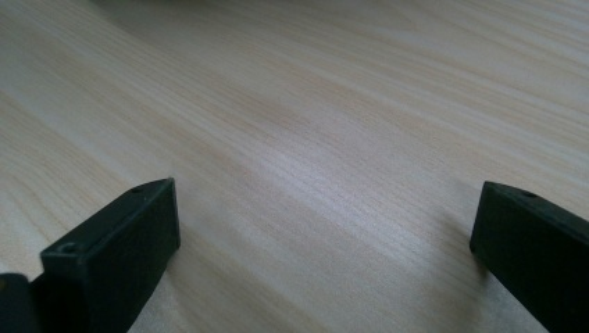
Taking 12 cm as the threshold, is the spot at (391, 292) beyond it from the camera? Reply YES or NO.

NO.

Taking 6.1 cm as the threshold, is the spot at (249, 293) beyond it from the camera? Reply YES or NO.

YES.

Taking 28 cm as the threshold, is the spot at (188, 78) beyond it from the camera? Reply YES or NO.

NO.

